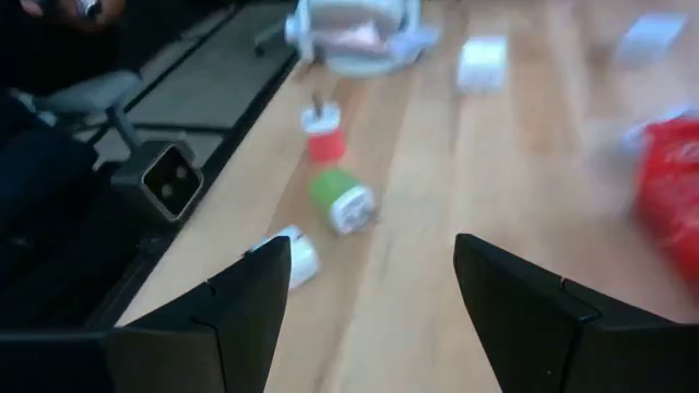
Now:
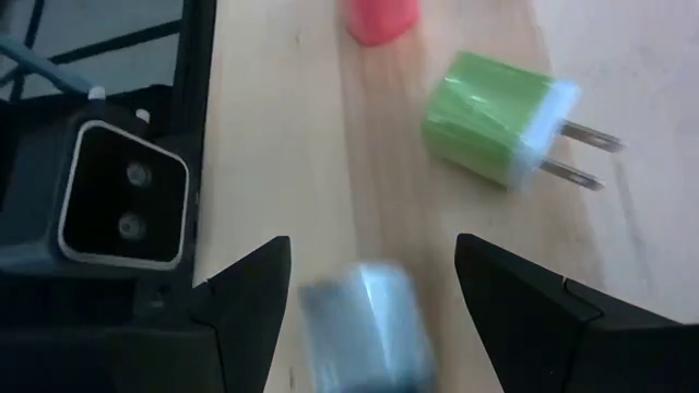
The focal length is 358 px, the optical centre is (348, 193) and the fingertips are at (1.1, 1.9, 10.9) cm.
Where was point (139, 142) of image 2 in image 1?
[187, 160]
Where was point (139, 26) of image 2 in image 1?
[209, 124]
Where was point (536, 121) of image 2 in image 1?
[345, 195]
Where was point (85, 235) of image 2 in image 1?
[151, 182]
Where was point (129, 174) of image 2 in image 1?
[177, 170]
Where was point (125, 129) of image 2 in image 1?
[184, 153]
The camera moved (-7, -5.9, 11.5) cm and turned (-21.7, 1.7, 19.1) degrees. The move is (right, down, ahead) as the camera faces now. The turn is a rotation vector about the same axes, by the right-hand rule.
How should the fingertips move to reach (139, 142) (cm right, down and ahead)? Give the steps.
Match in image 1: (187, 160)
Lens distortion: small
With the camera's turn undone = (187, 160) rotated by (21.7, -1.7, -19.1) degrees = (134, 78)
Shift in y = 78 − 142 = -64 px
Pixels from centre = 78 − 193 = -115 px
Depth = (focal length × move down − pixels from centre × move ahead) ÷ shift = (358 × (-5.9) − (-115) × 11.5) ÷ (-64) = (-2112.2 − (-1322.5)) ÷ (-64) = -789.7 ÷ (-64) = 12.3 cm
Right of the camera = (x − centre x) × depth ÷ focal length = (139 − 348) × 12.3 ÷ 358 = -7.2 cm
Down from the camera = (y − centre y) × depth ÷ focal length = (142 − 193) × 12.3 ÷ 358 = -1.8 cm
From the fingertips = (right, down, depth) − fingertips = (-7.2, -1.8, 12.3) − (1.1, 1.9, 10.9) = (-8.3, -3.7, 1.4) cm
Would the fingertips close on that exact spot? no
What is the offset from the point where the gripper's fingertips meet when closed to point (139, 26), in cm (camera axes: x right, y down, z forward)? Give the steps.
Match in image 1: (209, 124)
Lens distortion: small
With the camera's turn undone = (209, 124) rotated by (21.7, -1.7, -19.1) degrees = (135, 28)
Shift in x = 135 − 139 = -4 px, too small to triangulate
Estimated depth ≈ 19.5 cm
Right of the camera ≈ -11.5 cm
Down from the camera ≈ -9.2 cm
From the fingertips = (right, down, depth) − fingertips = (-11.5, -9.2, 19.5) − (1.1, 1.9, 10.9) = (-12.6, -11.1, 8.6) cm
Would the fingertips close on that exact spot? no
